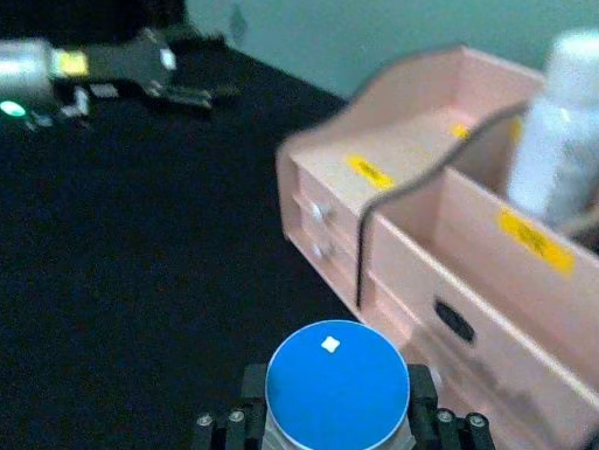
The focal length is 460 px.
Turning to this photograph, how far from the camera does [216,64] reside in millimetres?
818

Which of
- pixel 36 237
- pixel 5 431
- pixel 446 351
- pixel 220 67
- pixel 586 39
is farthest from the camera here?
pixel 220 67

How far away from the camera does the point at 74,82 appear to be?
38.4 cm

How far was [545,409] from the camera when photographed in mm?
199

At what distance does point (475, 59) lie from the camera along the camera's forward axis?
1.262ft

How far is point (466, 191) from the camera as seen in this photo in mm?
284

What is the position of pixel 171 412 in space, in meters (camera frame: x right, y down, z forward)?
(-0.080, 0.117, 0.286)

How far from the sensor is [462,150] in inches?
11.60

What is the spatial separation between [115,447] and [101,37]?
875 mm

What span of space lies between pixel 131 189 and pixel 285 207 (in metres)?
0.198

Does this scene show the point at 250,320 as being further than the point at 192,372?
Yes

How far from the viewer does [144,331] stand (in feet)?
1.112

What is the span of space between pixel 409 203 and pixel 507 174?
8.8 cm

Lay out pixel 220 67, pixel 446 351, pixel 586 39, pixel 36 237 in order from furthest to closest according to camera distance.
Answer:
pixel 220 67 > pixel 36 237 > pixel 446 351 > pixel 586 39

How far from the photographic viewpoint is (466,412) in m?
0.263

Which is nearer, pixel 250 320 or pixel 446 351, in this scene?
pixel 446 351

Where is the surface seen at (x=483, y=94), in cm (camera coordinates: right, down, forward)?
(15.8, -11.2, 38.8)

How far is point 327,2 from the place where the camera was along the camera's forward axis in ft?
2.059

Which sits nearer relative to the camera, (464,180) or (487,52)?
(464,180)

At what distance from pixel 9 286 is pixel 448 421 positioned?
377mm

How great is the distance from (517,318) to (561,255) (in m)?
0.054

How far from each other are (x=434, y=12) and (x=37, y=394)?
500 millimetres

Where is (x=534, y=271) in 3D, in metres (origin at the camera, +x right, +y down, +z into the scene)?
(0.133, 0.027, 0.254)
